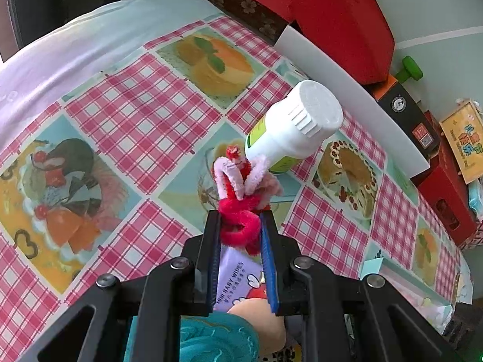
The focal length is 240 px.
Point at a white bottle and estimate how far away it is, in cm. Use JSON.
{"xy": [291, 132], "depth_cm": 18.8}
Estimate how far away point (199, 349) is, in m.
0.085
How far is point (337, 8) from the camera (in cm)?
31.9
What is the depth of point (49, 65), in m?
0.193
